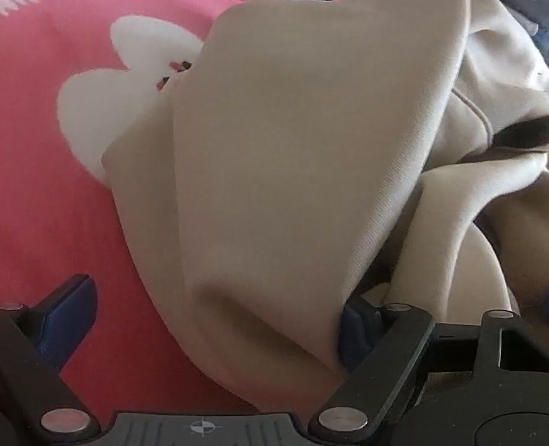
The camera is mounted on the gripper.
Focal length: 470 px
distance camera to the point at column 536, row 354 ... 8.7 centimeters.
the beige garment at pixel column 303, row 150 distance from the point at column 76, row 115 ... 15.3 centimeters.
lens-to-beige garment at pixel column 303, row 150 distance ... 14.4 centimeters.
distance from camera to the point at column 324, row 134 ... 14.3 centimeters.
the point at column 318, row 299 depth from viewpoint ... 12.6 centimeters.
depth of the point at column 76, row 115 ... 23.5 centimeters.
